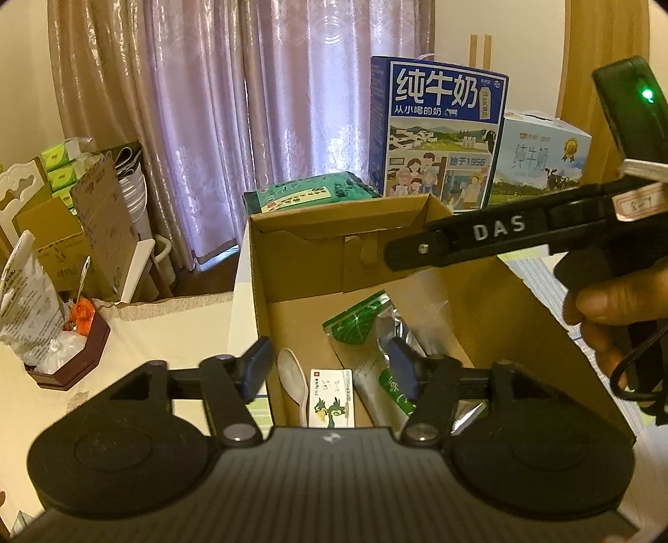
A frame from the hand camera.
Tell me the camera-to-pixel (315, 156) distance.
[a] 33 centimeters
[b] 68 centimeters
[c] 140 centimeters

c

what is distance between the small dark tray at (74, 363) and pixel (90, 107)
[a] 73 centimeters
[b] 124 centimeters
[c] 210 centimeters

b

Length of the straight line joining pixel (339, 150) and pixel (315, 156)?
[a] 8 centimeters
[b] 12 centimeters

b

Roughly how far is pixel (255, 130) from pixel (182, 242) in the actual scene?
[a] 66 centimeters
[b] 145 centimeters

a

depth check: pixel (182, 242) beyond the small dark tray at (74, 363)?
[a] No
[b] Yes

b

